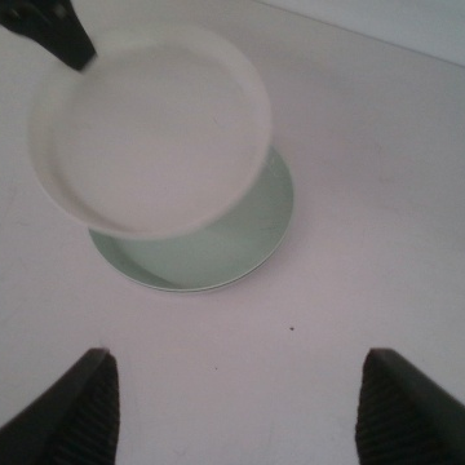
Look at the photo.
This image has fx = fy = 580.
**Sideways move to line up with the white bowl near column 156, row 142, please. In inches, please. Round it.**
left by 2 in

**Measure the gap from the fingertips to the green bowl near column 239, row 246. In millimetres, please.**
approx. 387 mm

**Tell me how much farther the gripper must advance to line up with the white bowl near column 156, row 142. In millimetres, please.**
approx. 345 mm

